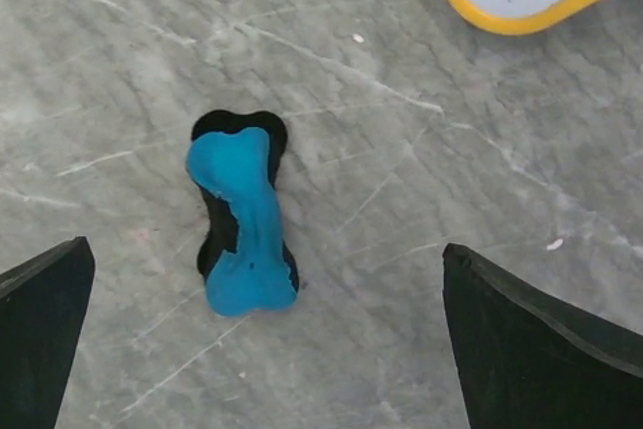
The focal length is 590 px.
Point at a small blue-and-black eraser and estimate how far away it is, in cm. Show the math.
Pixel: (243, 219)
Endpoints: (233, 112), (250, 311)
Size in pixels = √((250 - 233)² + (311 - 112)²) = 200 px
Real size ≈ 7.9 cm
Distance from the camera = focal length × real size / size in pixels = 590 × 7.9 / 200 = 23.3 cm
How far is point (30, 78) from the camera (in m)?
0.230
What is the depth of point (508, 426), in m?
0.105
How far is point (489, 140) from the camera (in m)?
0.256
